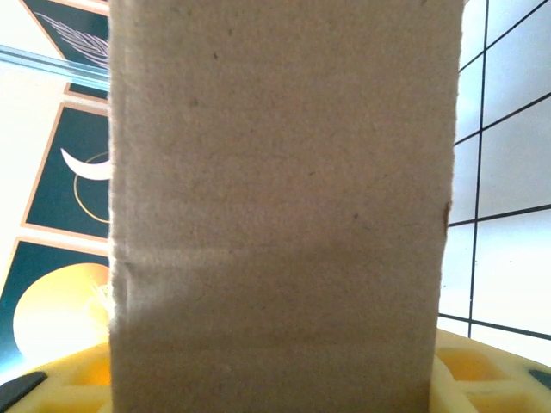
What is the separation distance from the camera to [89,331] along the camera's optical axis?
0.713m

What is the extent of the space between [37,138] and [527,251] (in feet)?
3.161

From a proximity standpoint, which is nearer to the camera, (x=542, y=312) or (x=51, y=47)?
(x=542, y=312)

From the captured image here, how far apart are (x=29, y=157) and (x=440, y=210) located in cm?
95.8

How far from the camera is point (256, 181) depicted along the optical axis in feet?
0.167

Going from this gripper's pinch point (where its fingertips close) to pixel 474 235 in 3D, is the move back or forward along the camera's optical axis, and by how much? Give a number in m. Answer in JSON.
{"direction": "forward", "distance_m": 0.251}

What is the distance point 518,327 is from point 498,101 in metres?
0.223

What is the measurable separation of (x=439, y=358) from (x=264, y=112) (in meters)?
0.063

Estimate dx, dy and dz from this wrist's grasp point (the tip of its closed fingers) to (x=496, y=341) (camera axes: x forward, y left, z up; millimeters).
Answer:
(199, -190, -79)

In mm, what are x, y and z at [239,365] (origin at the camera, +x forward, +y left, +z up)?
(54, 6, -25)

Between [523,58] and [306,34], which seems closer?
[306,34]

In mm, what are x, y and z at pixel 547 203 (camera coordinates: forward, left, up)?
(270, -219, 5)

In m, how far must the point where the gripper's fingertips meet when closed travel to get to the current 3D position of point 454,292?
0.327

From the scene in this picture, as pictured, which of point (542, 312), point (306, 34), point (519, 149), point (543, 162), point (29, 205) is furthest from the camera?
point (29, 205)

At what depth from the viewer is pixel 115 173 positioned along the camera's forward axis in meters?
0.050

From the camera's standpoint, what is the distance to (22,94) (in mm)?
827

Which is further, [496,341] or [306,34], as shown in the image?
[496,341]

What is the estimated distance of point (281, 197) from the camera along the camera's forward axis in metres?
0.051

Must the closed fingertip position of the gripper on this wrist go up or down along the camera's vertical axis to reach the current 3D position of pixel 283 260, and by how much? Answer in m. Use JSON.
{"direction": "up", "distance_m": 0.027}

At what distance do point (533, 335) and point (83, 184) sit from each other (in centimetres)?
85.9

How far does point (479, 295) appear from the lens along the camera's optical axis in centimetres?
32.1

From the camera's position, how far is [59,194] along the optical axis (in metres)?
0.778

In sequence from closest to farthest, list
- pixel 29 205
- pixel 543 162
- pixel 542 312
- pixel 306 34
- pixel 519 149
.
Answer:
1. pixel 306 34
2. pixel 542 312
3. pixel 543 162
4. pixel 519 149
5. pixel 29 205

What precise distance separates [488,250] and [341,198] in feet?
1.095

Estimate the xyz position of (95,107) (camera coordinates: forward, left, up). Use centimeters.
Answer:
(86.8, 46.4, 26.3)

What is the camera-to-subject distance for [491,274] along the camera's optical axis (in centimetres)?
31.2

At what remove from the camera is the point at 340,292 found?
0.054 metres
